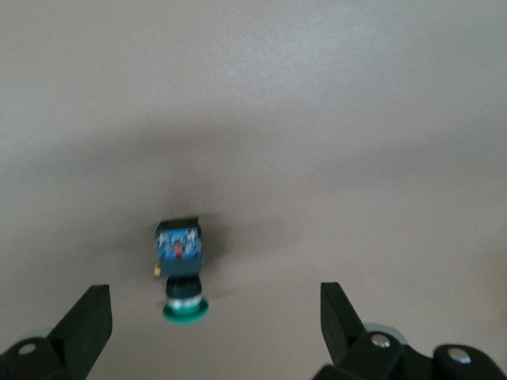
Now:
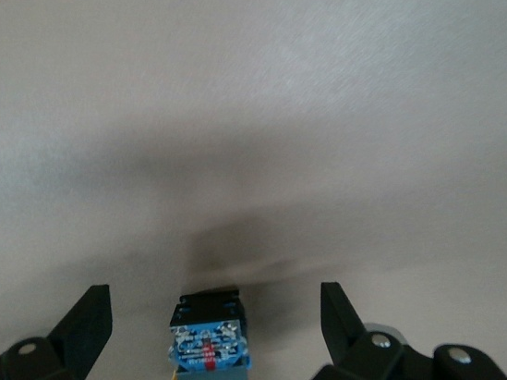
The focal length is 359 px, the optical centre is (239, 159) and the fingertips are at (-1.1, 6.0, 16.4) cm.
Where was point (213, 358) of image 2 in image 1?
[180, 252]
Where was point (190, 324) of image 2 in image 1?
[168, 230]
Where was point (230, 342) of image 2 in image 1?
[191, 243]
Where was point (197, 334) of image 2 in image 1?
[171, 236]
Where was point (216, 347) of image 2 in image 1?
[183, 246]
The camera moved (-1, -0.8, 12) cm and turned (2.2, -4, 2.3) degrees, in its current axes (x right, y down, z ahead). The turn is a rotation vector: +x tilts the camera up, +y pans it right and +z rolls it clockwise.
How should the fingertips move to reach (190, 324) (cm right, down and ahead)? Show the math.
Match in image 1: (168, 230)
Lens distortion: small
Corrected for the turn = (168, 230) rotated by (-2.2, 4, -2.3) degrees = (196, 246)
Shift in y = 246 - 324 = -78 px
Pixels from centre = 246 - 159 = 87 px
Depth = (focal length * move down - pixels from centre * move ahead) / shift = (359 * (-0.8) - 87 * 12) / (-78) = (-287.2 - 1044) / (-78) = -1331.2 / (-78) = 17.1 cm
Right of the camera = (x - centre x) * depth / focal length = (190 - 239) * 17.1 / 359 = -2.3 cm
Down from the camera = (y - centre y) * depth / focal length = (324 - 159) * 17.1 / 359 = 7.9 cm
From the fingertips = (right, down, depth) - fingertips = (-2.3, 7.9, 17.1) - (-1.1, 6.0, 16.4) = (-1.2, 1.9, 0.7) cm
Between the fingers? no
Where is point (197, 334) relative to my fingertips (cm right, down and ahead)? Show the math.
Match in image 1: (171, 236)
Lens distortion: small
Corrected for the turn = (171, 236) rotated by (-2.2, 4, -2.3) degrees = (200, 252)
Shift in y = 252 - 334 = -82 px
Pixels from centre = 252 - 159 = 93 px
Depth = (focal length * move down - pixels from centre * move ahead) / shift = (359 * (-0.8) - 93 * 12) / (-82) = (-287.2 - 1116) / (-82) = -1403.2 / (-82) = 17.1 cm
Right of the camera = (x - centre x) * depth / focal length = (197 - 239) * 17.1 / 359 = -2.0 cm
Down from the camera = (y - centre y) * depth / focal length = (334 - 159) * 17.1 / 359 = 8.3 cm
From the fingertips = (right, down, depth) - fingertips = (-2.0, 8.3, 17.1) - (-1.1, 6.0, 16.4) = (-0.9, 2.3, 0.7) cm
Between the fingers? no
